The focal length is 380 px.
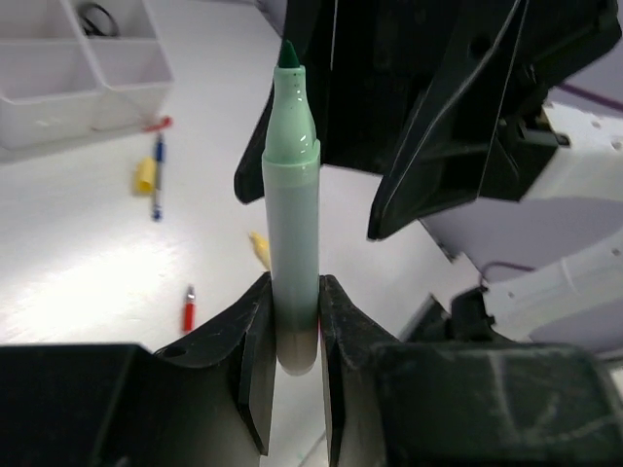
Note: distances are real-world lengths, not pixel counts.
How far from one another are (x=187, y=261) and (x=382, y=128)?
32.3 centimetres

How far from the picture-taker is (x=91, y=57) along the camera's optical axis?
0.39 m

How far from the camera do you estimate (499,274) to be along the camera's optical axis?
0.79m

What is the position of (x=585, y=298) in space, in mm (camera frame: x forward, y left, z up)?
(411, -296, -65)

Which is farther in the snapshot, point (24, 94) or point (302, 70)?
point (24, 94)

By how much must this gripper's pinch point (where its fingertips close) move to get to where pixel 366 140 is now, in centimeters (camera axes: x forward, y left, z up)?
(4.5, -3.3, 6.7)

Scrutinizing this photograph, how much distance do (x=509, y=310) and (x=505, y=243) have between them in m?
0.34

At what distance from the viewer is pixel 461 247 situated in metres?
0.82

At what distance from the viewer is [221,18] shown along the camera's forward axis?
28.42 inches

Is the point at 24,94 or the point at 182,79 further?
the point at 182,79

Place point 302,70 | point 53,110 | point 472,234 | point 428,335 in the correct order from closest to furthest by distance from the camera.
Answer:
point 302,70 < point 53,110 < point 428,335 < point 472,234

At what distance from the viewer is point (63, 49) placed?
38.0 cm

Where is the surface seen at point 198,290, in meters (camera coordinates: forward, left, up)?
(0.434, 0.133, -0.059)

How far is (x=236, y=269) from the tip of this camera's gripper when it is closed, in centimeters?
34.1

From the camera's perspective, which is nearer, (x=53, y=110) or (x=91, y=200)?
(x=53, y=110)

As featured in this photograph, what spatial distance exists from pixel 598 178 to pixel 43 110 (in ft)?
1.62

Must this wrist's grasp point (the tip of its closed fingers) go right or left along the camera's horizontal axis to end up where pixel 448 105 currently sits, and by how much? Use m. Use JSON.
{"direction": "right", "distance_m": 0.053}

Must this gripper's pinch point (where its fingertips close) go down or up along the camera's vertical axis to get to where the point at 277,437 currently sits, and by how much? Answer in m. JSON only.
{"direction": "down", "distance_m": 0.033}

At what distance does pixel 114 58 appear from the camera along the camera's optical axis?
431mm

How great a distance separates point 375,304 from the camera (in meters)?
0.59

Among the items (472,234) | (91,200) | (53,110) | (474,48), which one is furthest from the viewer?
(472,234)

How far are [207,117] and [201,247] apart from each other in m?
0.23

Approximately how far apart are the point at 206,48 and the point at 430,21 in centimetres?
59.9

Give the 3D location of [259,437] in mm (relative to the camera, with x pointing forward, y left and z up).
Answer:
(70, 10, -37)

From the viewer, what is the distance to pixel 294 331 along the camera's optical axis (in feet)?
0.38

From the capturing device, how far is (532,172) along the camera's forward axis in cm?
26.6

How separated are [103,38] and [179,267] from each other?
0.923ft
